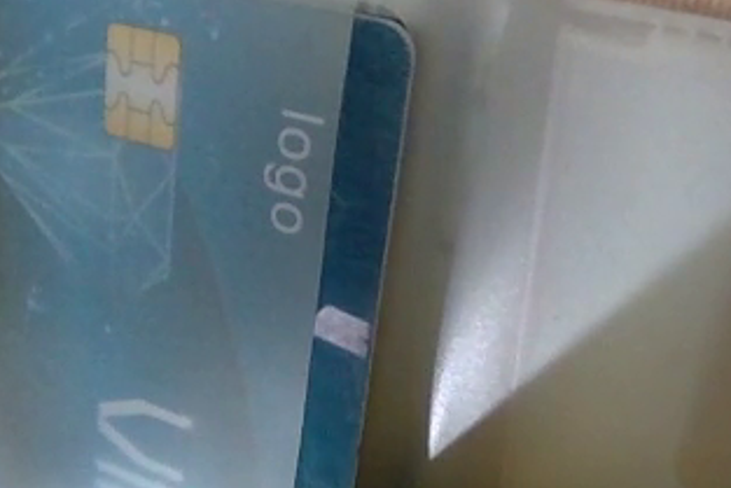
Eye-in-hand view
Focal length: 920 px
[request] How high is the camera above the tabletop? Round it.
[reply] The lens's height over the tabletop is 8 cm.
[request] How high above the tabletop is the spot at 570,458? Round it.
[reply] Measured up from the tabletop, the spot at 570,458 is at 0 cm.
